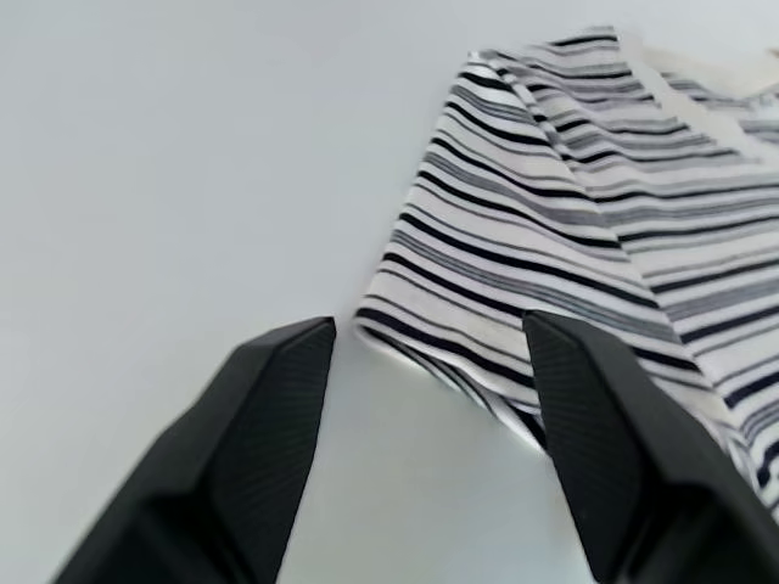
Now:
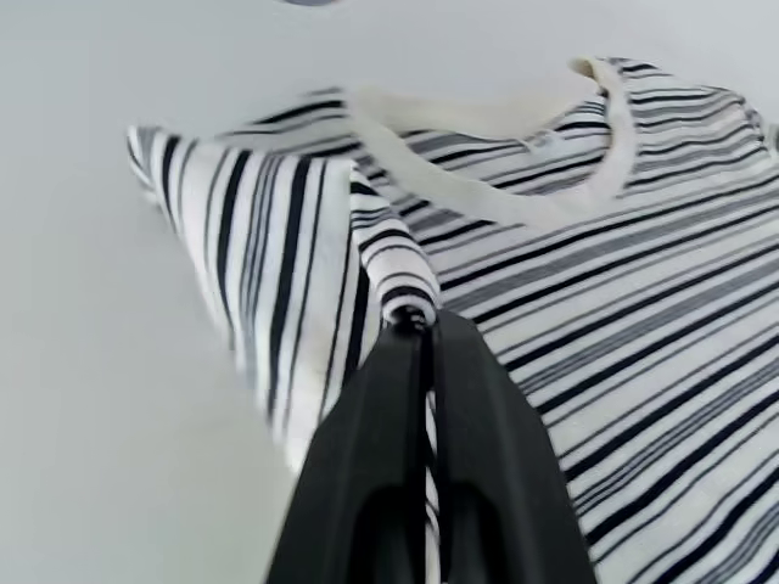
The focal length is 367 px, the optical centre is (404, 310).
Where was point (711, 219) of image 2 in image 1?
out of view
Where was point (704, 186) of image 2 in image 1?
out of view
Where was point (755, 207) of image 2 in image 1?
out of view
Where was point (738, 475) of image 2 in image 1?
out of view
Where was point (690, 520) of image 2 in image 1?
out of view
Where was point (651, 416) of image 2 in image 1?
out of view
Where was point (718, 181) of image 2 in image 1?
out of view
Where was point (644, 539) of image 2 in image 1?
out of view
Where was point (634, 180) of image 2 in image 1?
out of view
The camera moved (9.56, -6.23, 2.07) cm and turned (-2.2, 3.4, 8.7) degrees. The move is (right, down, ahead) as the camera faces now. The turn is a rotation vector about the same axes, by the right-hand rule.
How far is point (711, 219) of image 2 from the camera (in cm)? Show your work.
Match in image 1: out of view, so can't triangulate
Estimated depth ≈ 22.2 cm
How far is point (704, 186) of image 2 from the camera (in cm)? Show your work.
Match in image 1: out of view, so can't triangulate
Estimated depth ≈ 23.1 cm
